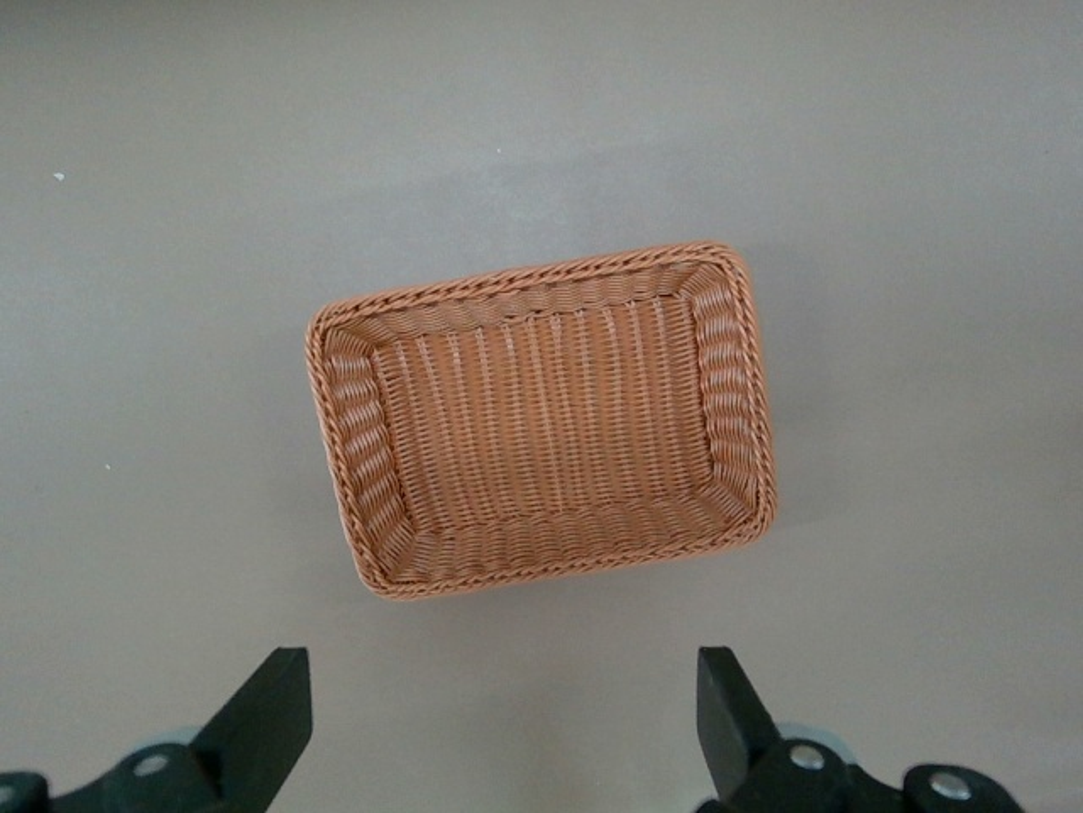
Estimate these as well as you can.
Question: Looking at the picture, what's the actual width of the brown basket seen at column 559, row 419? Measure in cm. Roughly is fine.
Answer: 24

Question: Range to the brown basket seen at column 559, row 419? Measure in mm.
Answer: 564

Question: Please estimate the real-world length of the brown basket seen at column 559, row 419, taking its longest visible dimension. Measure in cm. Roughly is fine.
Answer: 34

